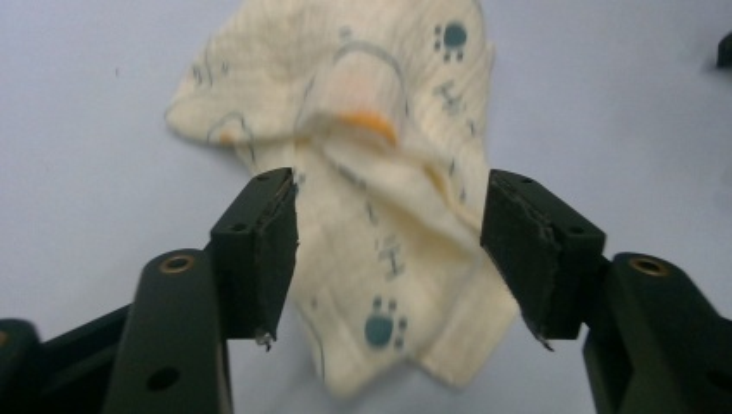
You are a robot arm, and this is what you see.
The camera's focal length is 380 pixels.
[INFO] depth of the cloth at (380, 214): 168mm.
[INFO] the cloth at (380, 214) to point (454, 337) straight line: 61mm.
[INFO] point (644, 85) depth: 222mm.
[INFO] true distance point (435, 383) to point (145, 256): 132mm.
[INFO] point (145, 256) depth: 158mm.
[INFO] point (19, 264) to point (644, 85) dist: 330mm.
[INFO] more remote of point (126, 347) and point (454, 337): Point (454, 337).
